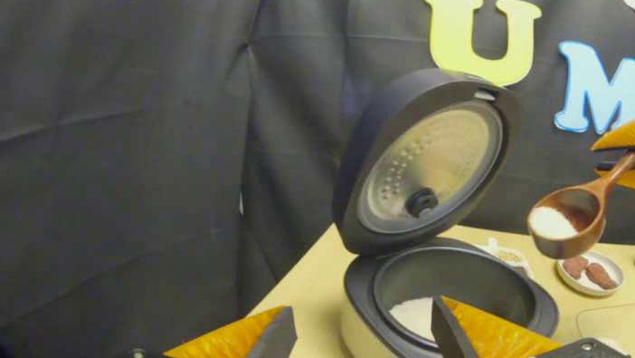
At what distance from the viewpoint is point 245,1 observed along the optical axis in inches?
29.00

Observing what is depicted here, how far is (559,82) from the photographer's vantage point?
0.570 metres

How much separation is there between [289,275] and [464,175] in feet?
1.343

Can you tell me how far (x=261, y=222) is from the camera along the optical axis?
1.045 metres

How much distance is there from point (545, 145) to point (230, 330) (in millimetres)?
905

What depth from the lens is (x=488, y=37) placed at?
615 millimetres

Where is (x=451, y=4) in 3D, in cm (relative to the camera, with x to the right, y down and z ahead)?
(36.0, -57.0, 61.5)

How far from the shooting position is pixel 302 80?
0.825 m

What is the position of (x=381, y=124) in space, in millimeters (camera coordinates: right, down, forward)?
(53, -52, 234)

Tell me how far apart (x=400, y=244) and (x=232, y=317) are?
0.814 m

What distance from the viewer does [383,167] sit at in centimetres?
29.7

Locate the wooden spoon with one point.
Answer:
(572, 209)

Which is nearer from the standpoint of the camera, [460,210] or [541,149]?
[460,210]

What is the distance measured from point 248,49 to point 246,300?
99.3cm

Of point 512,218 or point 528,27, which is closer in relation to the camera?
point 528,27

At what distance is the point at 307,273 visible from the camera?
0.580 meters

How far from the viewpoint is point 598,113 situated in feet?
1.768

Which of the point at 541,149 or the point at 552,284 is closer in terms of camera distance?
the point at 552,284
